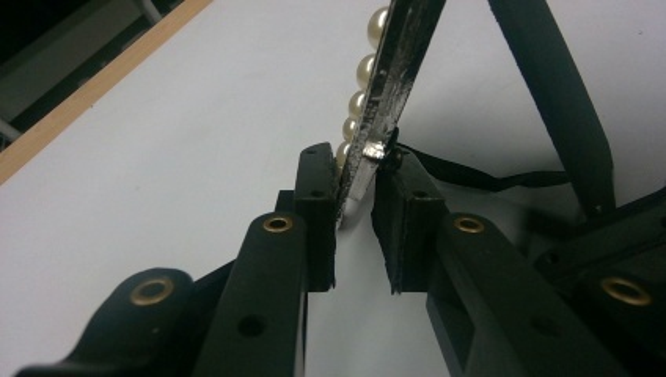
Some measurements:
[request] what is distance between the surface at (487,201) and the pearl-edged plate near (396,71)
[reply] 10.3 cm
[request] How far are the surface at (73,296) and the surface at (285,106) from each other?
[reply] 16.8 cm
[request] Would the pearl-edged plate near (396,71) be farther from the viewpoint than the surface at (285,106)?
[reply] no
